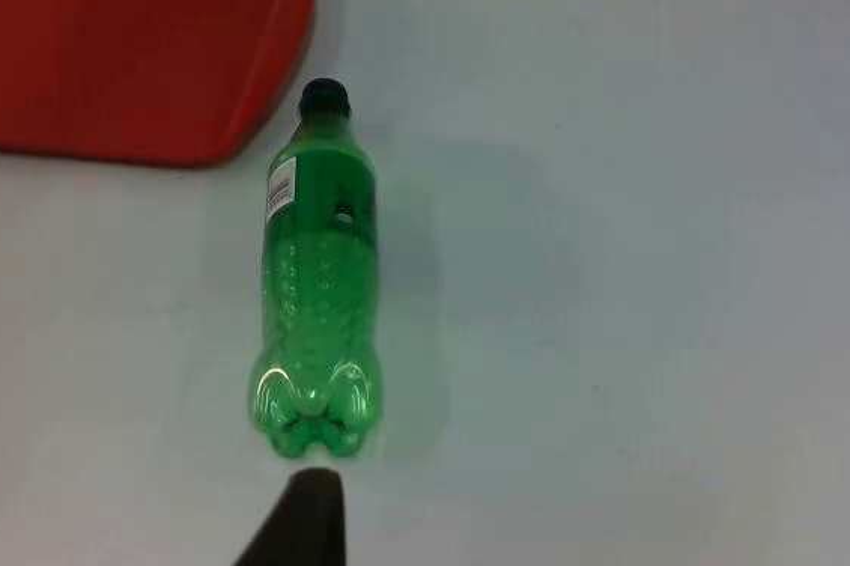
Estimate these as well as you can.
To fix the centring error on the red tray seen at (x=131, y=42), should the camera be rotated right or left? Left.
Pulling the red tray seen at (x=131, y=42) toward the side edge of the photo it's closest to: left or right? Left.
